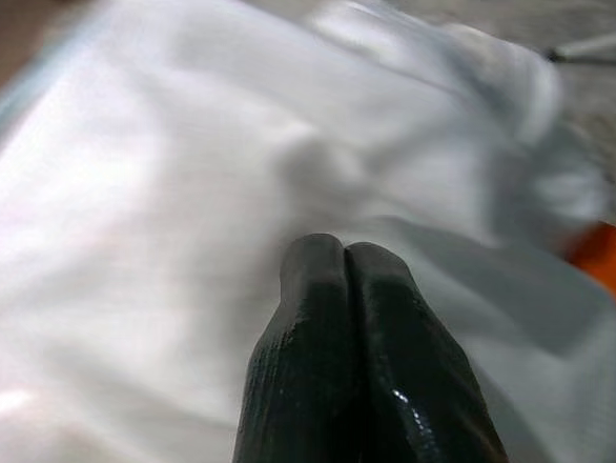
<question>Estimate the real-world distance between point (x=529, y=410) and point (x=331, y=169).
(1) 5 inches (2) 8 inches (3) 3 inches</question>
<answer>3</answer>
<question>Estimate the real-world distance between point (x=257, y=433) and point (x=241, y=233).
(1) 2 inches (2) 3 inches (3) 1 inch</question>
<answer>1</answer>
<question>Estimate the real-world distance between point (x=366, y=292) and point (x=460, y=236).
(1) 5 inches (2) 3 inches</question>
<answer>2</answer>
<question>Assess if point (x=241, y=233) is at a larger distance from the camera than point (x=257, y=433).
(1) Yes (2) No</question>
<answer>1</answer>
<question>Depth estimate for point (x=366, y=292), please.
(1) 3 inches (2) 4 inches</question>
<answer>1</answer>
